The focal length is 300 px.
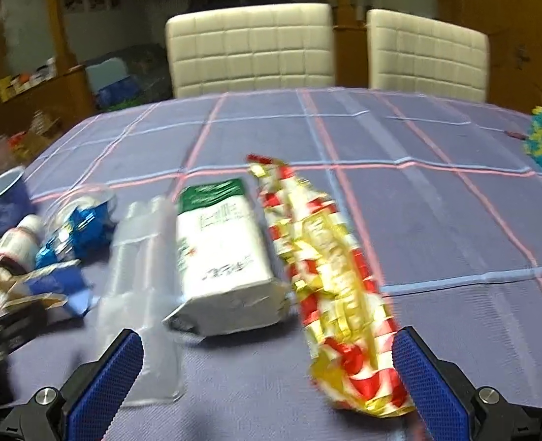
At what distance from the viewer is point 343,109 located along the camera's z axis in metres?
0.468

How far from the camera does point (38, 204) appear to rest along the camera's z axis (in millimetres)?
303

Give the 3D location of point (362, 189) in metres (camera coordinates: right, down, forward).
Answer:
(0.084, -0.029, 0.271)

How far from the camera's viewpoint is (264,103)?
1.653 ft

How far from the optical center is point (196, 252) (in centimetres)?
16.2

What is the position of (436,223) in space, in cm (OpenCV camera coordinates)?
(13.9, 0.0, 22.8)

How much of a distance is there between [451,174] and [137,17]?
5707 millimetres

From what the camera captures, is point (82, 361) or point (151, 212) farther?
point (151, 212)

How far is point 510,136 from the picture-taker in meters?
0.411

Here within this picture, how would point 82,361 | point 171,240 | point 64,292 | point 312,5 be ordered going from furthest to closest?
point 312,5, point 171,240, point 64,292, point 82,361

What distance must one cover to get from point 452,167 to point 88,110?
2.449 m

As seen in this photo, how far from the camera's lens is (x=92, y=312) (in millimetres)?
174

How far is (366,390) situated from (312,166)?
238 millimetres

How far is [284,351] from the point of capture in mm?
151

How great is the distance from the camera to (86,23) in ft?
9.102

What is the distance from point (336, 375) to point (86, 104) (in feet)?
8.258

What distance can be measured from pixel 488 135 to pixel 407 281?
399mm

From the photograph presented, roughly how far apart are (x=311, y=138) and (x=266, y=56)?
1.360 ft

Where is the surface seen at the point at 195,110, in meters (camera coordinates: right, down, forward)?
(-0.132, -0.198, 0.507)

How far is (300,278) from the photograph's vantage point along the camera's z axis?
15.7cm

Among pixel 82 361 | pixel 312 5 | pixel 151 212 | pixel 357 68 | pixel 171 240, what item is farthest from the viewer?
pixel 357 68

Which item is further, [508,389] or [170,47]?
[170,47]

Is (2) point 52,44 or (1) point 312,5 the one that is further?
(2) point 52,44
